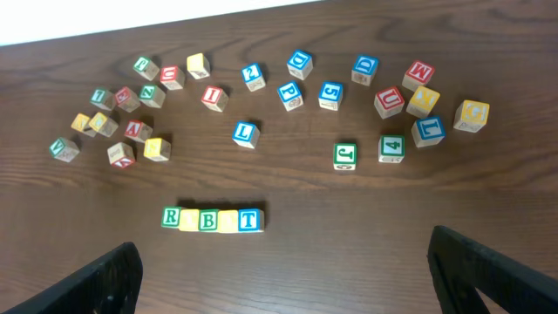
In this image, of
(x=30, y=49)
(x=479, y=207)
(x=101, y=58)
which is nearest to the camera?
(x=479, y=207)

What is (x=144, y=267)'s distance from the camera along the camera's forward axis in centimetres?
43.8

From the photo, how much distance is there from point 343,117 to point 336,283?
23.8 cm

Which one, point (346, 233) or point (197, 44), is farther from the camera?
point (197, 44)

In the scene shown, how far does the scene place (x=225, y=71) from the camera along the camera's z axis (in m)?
0.516

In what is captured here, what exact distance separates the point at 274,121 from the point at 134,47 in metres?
0.361

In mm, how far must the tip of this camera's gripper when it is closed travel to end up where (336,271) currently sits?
316

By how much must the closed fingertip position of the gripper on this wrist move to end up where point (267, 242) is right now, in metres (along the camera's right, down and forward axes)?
(-0.013, 0.091, 0.312)

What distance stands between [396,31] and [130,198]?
0.526 meters

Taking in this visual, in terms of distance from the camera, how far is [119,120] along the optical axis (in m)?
0.537

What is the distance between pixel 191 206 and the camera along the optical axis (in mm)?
451

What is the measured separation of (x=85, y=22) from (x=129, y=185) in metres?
0.394

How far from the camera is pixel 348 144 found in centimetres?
39.3

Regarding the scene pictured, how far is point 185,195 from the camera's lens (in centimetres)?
45.9

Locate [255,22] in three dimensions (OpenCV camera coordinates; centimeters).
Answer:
(-4.0, -25.3, 53.5)

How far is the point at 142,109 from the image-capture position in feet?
1.746

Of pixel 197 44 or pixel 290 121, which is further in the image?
pixel 197 44

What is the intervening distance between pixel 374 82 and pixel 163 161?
0.374 metres

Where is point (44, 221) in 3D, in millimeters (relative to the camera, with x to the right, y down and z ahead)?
(-419, 118, 506)

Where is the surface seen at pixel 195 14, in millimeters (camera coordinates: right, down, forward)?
(-162, -284, 566)

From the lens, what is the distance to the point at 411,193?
384 millimetres

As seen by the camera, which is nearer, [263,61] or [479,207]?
[479,207]

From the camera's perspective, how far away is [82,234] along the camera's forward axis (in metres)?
0.481

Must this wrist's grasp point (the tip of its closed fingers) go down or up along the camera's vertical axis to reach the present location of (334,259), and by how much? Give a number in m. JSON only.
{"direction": "down", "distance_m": 0.105}

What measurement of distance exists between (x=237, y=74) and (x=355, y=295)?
39.5cm

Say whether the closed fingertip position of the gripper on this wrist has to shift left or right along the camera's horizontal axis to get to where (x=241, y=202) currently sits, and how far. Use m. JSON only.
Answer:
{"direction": "left", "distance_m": 0.054}

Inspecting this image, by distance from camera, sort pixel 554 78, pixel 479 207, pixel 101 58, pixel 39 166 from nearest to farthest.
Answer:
pixel 479 207, pixel 554 78, pixel 39 166, pixel 101 58
